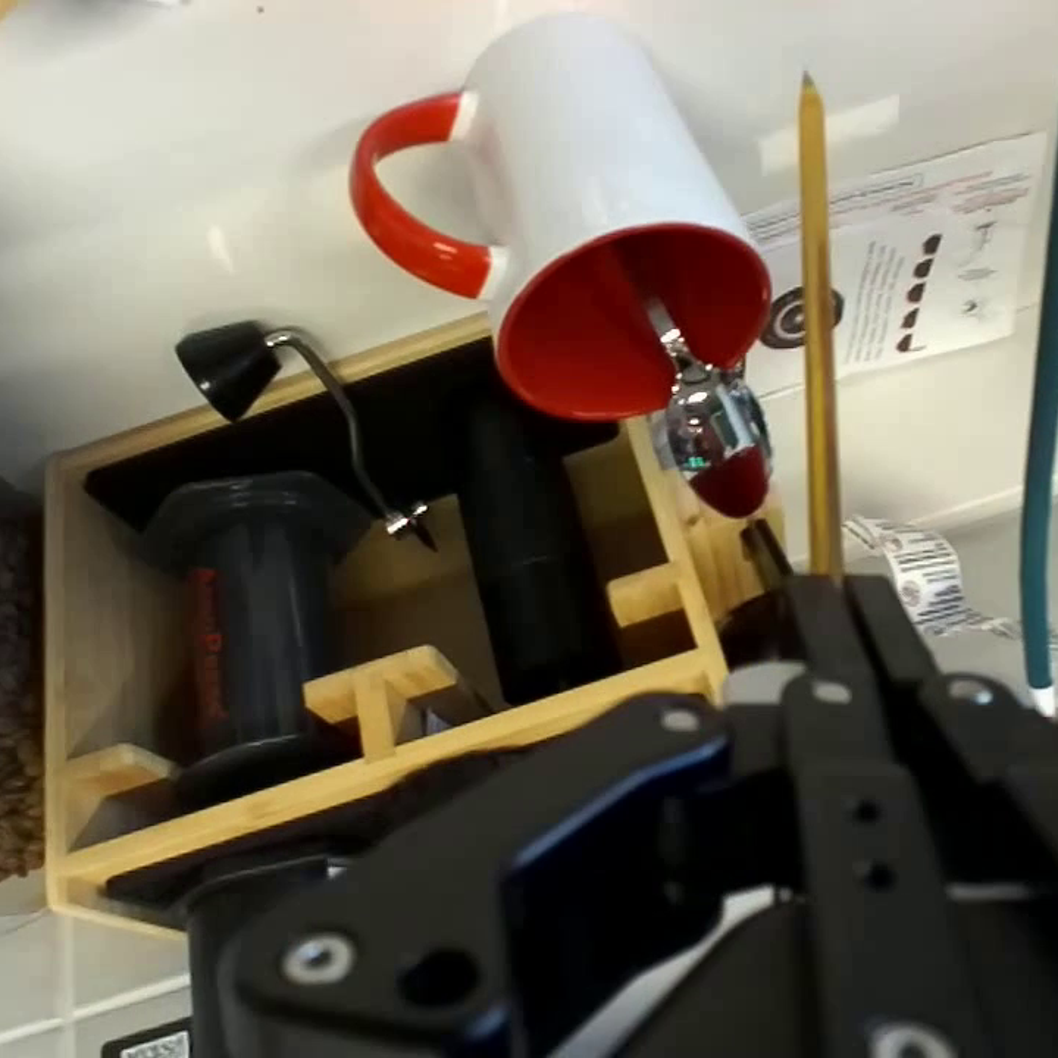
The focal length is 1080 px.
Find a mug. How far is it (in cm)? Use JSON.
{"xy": [607, 163], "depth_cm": 32.3}
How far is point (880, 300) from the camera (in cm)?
53.1
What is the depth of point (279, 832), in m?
0.387
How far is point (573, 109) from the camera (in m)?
0.339
